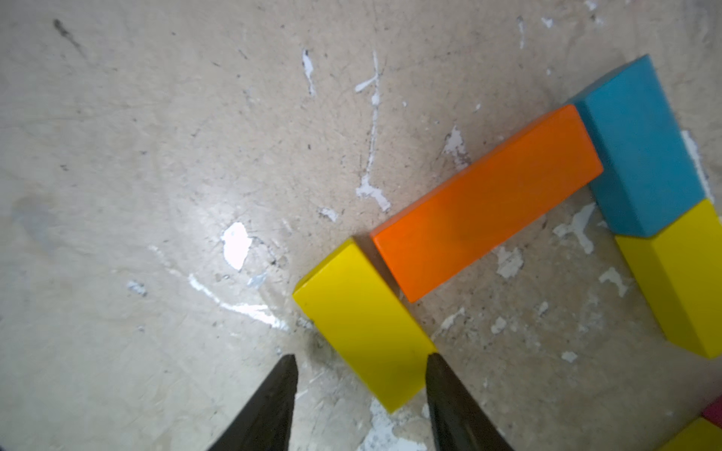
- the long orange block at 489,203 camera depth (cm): 10
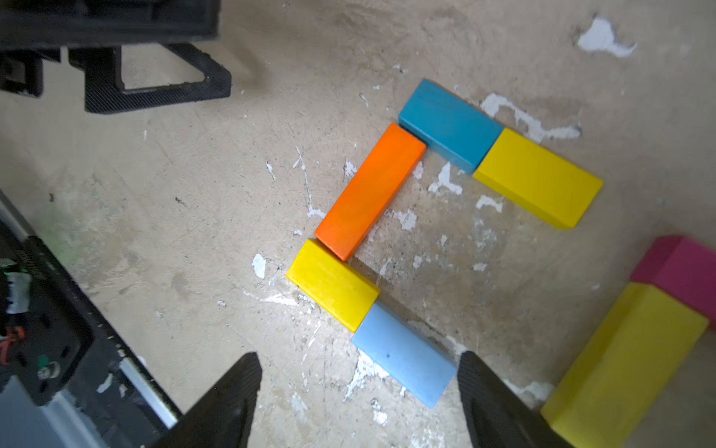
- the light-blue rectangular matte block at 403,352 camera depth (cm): 16
